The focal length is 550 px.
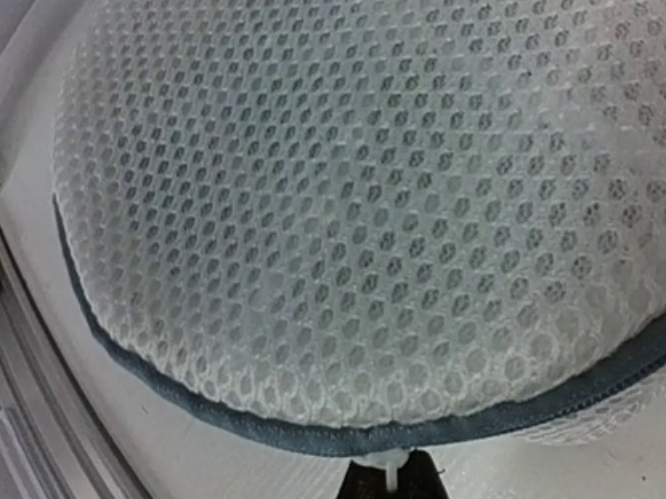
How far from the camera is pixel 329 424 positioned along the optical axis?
0.082 m

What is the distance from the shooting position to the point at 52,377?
0.314 m

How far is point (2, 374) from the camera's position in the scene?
13.42 inches

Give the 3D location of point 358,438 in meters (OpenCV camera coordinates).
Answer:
(0.003, 0.029, 0.081)

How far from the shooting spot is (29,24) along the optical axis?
1.622 ft

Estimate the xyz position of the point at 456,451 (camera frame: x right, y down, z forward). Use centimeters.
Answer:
(4.5, 7.8, 19.7)

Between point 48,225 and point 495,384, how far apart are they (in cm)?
37.0

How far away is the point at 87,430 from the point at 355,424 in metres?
0.268

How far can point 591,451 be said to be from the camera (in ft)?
0.567

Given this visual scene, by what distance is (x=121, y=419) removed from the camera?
287 millimetres

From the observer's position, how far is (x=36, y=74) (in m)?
0.445

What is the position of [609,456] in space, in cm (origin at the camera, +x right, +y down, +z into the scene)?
(9.5, 7.5, 16.9)

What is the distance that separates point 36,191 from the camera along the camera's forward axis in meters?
0.388

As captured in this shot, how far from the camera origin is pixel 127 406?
286mm
